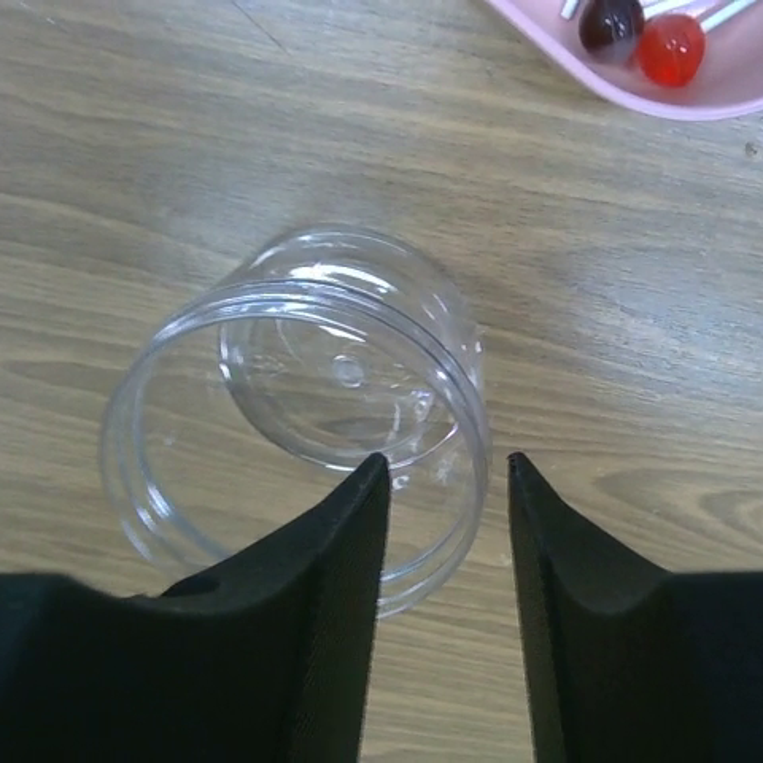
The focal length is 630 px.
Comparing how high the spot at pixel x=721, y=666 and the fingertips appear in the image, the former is lower.
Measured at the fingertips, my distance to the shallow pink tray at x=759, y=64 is 11 centimetres.
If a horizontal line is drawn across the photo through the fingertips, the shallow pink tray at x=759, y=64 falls above it.
